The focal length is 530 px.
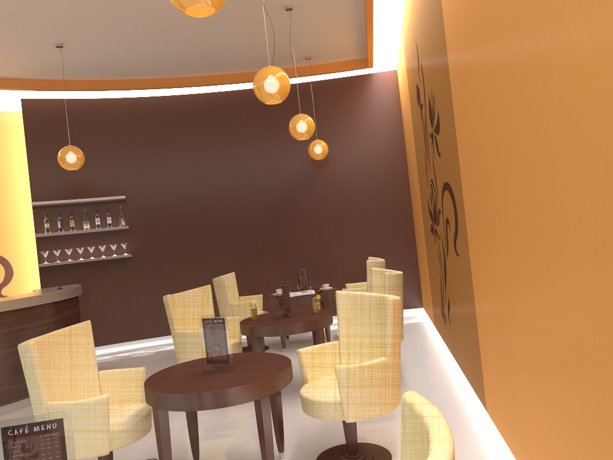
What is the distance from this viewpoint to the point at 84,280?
7835mm

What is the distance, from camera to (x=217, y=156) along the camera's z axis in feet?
27.3

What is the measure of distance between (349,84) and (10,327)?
5.71 m

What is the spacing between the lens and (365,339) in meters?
3.59

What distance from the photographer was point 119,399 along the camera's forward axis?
3507 mm

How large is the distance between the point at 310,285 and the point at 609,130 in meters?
5.66

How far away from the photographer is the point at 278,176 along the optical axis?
8.36 meters

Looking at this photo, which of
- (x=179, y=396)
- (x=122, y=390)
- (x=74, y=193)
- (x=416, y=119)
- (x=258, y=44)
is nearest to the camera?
(x=179, y=396)

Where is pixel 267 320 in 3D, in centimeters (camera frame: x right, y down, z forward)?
(-36, 83, 489)

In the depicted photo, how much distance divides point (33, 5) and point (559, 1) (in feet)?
17.5

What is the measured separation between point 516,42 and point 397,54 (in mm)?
5956

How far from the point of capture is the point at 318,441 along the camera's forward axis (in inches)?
144

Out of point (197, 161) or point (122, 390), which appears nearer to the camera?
point (122, 390)

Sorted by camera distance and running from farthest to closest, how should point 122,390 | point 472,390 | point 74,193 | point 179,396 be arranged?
point 74,193
point 472,390
point 122,390
point 179,396

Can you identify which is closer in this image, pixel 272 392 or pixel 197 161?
pixel 272 392

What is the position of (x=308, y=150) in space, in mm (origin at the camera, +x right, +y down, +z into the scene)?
(31, -1165, 7741)

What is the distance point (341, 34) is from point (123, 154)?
3.72m

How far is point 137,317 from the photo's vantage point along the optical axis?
8059 millimetres

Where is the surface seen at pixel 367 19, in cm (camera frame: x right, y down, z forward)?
(71, -247, 623)

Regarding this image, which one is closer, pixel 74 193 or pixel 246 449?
pixel 246 449

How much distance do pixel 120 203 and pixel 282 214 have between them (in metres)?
2.47

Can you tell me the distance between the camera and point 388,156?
27.0 ft

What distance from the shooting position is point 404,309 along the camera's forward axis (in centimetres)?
822
